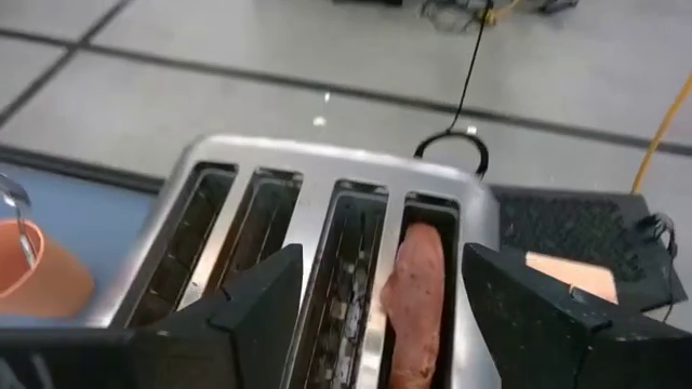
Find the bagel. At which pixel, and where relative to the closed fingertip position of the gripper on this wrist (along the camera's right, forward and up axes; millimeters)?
(416, 297), offset (26, 75, -36)

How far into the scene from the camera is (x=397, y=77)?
1.694 meters

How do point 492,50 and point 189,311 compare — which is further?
point 492,50

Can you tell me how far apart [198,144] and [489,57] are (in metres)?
1.961

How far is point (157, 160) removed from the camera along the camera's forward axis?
1.490 metres

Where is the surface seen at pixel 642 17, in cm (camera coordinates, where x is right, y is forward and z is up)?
(182.7, 213.2, 109.9)

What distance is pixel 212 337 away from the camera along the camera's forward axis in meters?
0.053

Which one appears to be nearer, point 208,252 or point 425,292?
point 425,292

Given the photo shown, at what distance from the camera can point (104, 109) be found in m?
1.643

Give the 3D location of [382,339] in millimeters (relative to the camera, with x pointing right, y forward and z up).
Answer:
(19, 187, -78)

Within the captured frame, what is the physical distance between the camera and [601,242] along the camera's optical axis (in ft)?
2.049

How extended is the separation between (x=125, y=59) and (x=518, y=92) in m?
2.049

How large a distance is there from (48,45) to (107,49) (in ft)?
1.083

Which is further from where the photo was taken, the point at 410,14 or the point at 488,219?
the point at 410,14

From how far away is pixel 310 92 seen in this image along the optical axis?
1.648 meters

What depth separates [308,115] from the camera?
1573 millimetres

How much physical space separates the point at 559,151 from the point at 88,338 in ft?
5.286

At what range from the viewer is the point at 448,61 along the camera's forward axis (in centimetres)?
177.1
